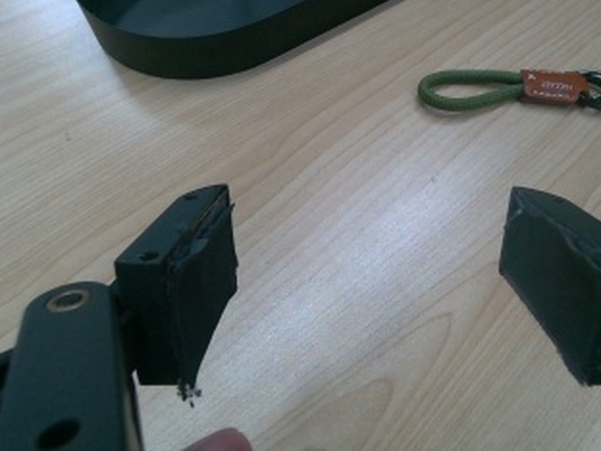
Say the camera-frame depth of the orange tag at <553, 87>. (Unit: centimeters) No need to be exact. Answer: 24 cm
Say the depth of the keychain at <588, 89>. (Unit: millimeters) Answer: 246 mm
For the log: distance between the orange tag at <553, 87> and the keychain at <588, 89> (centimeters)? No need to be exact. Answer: 2 cm
